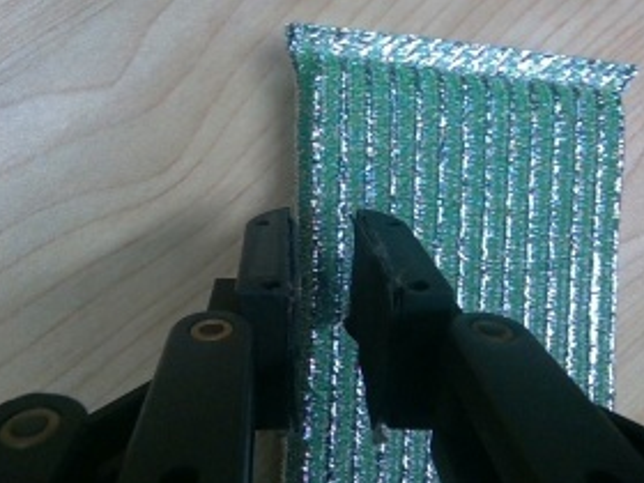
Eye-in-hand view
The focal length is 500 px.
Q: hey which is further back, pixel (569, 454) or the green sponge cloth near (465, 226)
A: Checking pixel (569, 454) against the green sponge cloth near (465, 226), the farther from the camera turns out to be the green sponge cloth near (465, 226).
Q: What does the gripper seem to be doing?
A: Grasping a scrubbing sponge
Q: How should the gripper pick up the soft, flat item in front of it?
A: Close the jaws gently on one edge of it and then lift.
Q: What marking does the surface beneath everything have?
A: Wavy wood grain
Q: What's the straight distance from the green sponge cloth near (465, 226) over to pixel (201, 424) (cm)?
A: A string stretched from the green sponge cloth near (465, 226) to pixel (201, 424) would measure 8.4cm.
